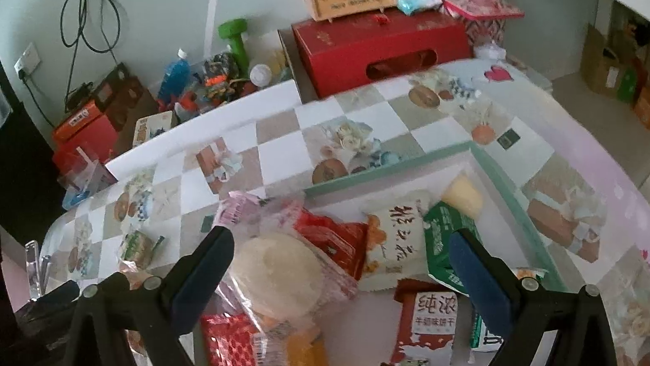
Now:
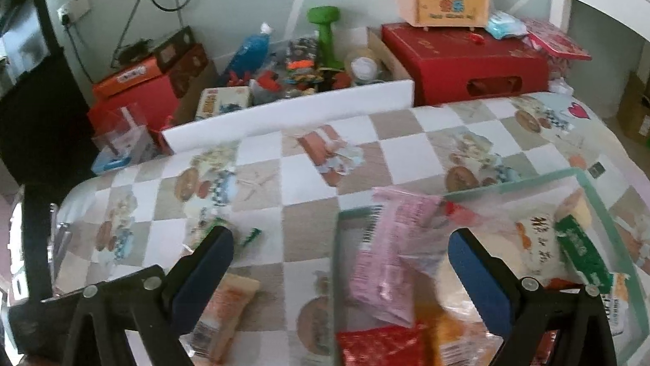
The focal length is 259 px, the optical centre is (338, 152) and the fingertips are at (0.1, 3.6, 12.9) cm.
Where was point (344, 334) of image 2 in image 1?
[205, 319]
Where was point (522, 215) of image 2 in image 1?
[384, 205]
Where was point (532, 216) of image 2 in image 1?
[394, 205]
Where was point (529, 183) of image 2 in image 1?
[400, 166]
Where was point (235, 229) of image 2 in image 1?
[147, 238]
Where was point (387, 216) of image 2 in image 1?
[217, 218]
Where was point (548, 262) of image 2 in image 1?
[409, 257]
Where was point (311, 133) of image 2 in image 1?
[206, 148]
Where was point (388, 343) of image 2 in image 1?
[231, 328]
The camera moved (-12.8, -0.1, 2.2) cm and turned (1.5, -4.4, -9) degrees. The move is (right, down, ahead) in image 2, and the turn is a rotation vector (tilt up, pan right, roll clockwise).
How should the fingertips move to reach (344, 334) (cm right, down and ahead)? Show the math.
In image 1: (205, 319)
Lens distortion: too large to triangulate
Estimated depth ≈ 15.1 cm
Right of the camera ≈ 0.4 cm
Down from the camera ≈ 12.9 cm
Offset = (right, down, depth) − fingertips = (0.4, 12.9, 15.1) − (0.1, 3.6, 12.9) = (0.3, 9.3, 2.2) cm
Between the fingers? no
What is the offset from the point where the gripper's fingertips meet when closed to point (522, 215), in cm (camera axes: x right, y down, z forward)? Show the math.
In image 1: (384, 205)
Lens distortion: too large to triangulate
Estimated depth ≈ 20.9 cm
Right of the camera ≈ 18.7 cm
Down from the camera ≈ 6.4 cm
Offset = (right, down, depth) − fingertips = (18.7, 6.4, 20.9) − (0.1, 3.6, 12.9) = (18.6, 2.8, 8.0) cm
Between the fingers? no
